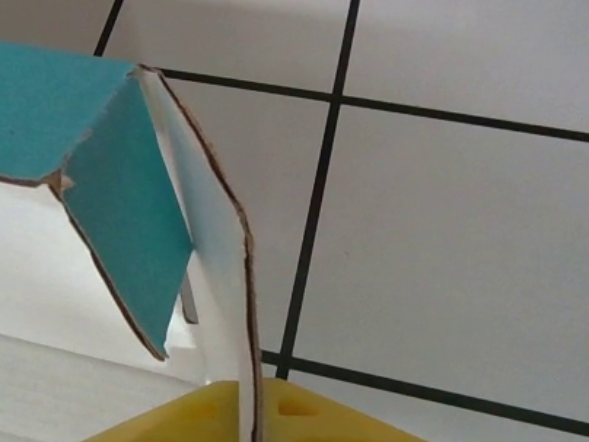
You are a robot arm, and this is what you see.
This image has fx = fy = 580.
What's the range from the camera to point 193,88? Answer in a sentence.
From the look of it, point 193,88 is 223 mm from the camera.
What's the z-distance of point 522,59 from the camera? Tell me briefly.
The photo places point 522,59 at a depth of 229 mm.
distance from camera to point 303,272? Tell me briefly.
The camera is separated from point 303,272 by 197 mm.
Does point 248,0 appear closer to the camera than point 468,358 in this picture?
No
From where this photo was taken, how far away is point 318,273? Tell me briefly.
The camera depth at point 318,273 is 197 mm.
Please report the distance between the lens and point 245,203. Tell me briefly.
Point 245,203 is at a depth of 206 mm.
